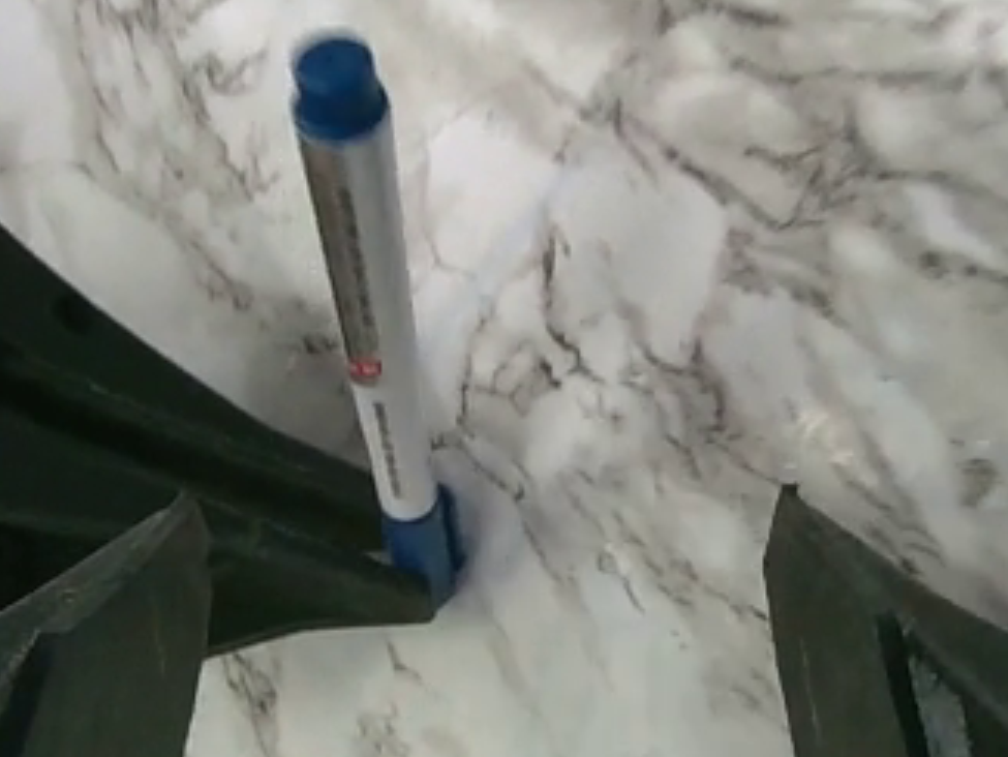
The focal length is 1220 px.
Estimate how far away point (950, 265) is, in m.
0.181
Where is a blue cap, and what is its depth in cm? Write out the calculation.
Pixel: (339, 97)
Edges: (339, 35), (339, 141)
Apparent size = 141 - 35 = 106 px
Physical size ~ 1.1 cm
Depth = focal length * physical size / apparent size = 1220 * 1.1 / 106 = 12.7 cm
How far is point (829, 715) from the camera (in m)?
0.118
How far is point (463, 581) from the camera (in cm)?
24.4
